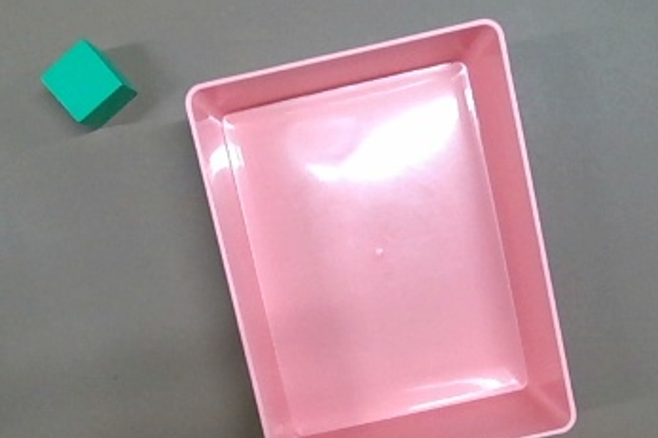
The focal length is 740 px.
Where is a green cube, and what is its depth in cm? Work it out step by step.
Position in the image: (90, 88)
Endpoints: (62, 58), (115, 115)
Apparent size = √((115 - 62)² + (115 - 58)²) = 78 px
Real size ≈ 6.1 cm
Distance = focal length · real size / apparent size = 740 · 6.1 / 78 = 57.9 cm
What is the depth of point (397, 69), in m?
0.615
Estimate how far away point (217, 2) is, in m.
0.629
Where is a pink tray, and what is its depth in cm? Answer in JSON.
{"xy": [368, 173], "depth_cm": 64.6}
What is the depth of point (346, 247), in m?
0.654
